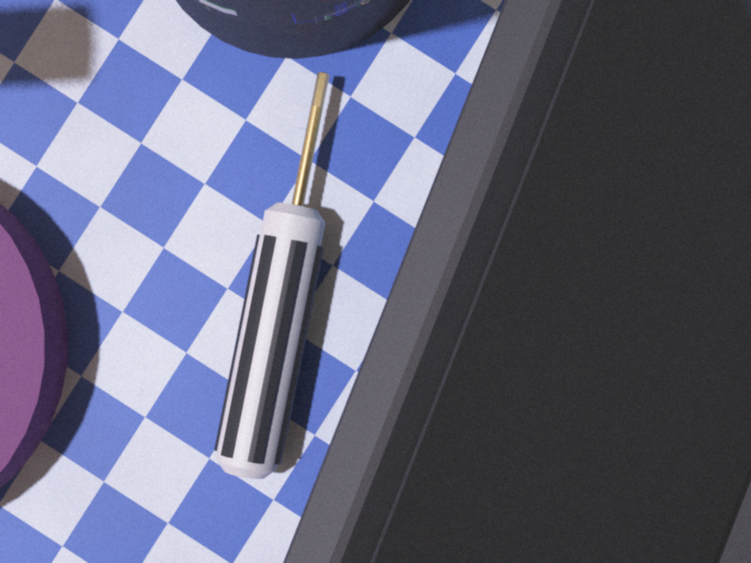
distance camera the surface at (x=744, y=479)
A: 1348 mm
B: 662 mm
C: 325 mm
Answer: C
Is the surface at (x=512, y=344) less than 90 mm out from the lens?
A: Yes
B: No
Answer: B
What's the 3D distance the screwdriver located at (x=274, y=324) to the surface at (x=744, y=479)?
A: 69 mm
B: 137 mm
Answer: B
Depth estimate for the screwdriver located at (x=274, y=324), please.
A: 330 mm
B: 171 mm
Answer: A
